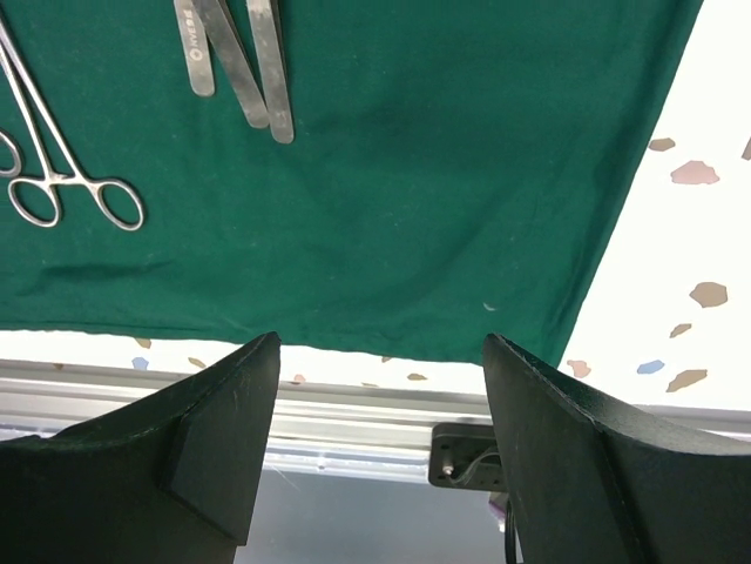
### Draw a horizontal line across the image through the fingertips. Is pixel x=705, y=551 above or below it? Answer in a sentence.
In the image, pixel x=705, y=551 is below the fingertips.

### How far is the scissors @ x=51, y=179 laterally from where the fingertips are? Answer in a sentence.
I'd say 16.6 cm to the left.

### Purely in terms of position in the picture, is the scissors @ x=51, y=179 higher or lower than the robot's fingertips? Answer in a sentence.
The scissors @ x=51, y=179 is higher in the picture.

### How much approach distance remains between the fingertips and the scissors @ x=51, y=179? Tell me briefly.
Approximately 10.6 cm.

